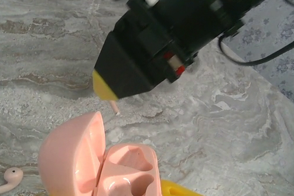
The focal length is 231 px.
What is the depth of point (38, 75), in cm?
28.4
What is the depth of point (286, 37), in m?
0.561
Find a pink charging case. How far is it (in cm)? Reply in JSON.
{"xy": [128, 195], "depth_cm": 7.3}
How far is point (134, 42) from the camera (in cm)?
19.3
